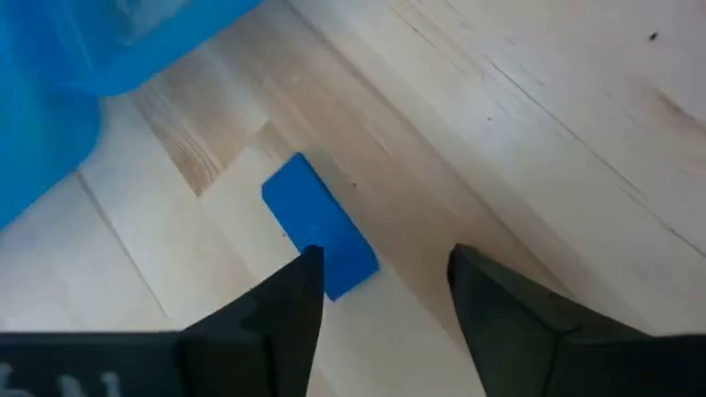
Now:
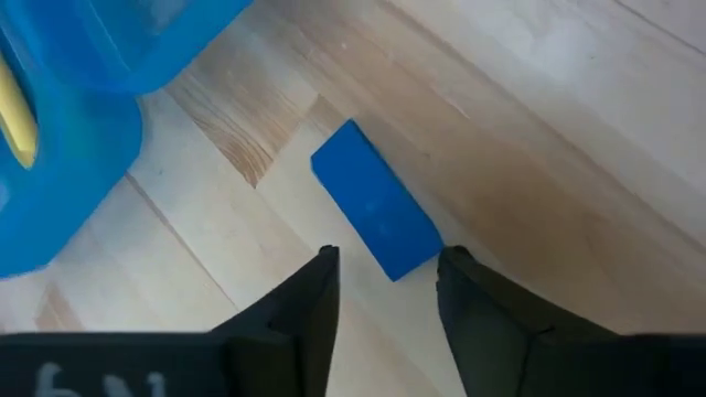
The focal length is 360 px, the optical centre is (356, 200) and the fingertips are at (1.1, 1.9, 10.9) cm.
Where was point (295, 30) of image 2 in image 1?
[252, 59]
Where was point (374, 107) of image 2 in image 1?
[317, 139]
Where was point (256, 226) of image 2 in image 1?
[195, 234]
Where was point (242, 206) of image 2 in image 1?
[184, 214]
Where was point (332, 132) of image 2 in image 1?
[281, 161]
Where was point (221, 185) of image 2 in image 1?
[166, 192]
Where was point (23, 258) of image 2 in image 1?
out of view
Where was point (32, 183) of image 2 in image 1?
out of view
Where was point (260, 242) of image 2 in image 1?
[198, 251]
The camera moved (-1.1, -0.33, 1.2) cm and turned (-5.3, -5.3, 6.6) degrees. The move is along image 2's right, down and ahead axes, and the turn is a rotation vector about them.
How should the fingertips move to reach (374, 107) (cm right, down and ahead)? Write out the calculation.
Same point in image 1: (317, 139)
Lens distortion: small
Corrected for the turn = (317, 139) rotated by (5.3, 5.3, -6.6) degrees = (341, 108)
Disparity in x = 341 - 374 = -33 px
Pixels from centre = 341 - 356 = -15 px
Depth = (focal length * move right - pixels from centre * move ahead) / disparity = (360 * (-1.1) - (-15) * 1.2) / (-33) = (-396 - (-18)) / (-33) = -378 / (-33) = 11.5 cm
Right of the camera = (x - centre x) * depth / focal length = (374 - 356) * 11.5 / 360 = 0.6 cm
Down from the camera = (y - centre y) * depth / focal length = (107 - 200) * 11.5 / 360 = -3.0 cm
From the fingertips = (right, down, depth) - fingertips = (0.6, -3.0, 11.5) - (1.1, 1.9, 10.9) = (-0.5, -4.9, 0.6) cm
Between the fingers? no
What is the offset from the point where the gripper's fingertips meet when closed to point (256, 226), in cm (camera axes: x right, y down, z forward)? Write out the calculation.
Same point in image 1: (195, 234)
Lens distortion: small
Corrected for the turn = (195, 234) rotated by (5.3, 5.3, -6.6) degrees = (237, 216)
Disparity in x = 237 - 256 = -19 px
Pixels from centre = 237 - 356 = -119 px
Depth = (focal length * move right - pixels from centre * move ahead) / disparity = (360 * (-1.1) - (-119) * 1.2) / (-19) = (-396 - (-142.8)) / (-19) = -253.2 / (-19) = 13.3 cm
Right of the camera = (x - centre x) * depth / focal length = (256 - 356) * 13.3 / 360 = -3.7 cm
Down from the camera = (y - centre y) * depth / focal length = (226 - 200) * 13.3 / 360 = 1.0 cm
From the fingertips = (right, down, depth) - fingertips = (-3.7, 1.0, 13.3) - (1.1, 1.9, 10.9) = (-4.8, -0.9, 2.4) cm
Between the fingers? no
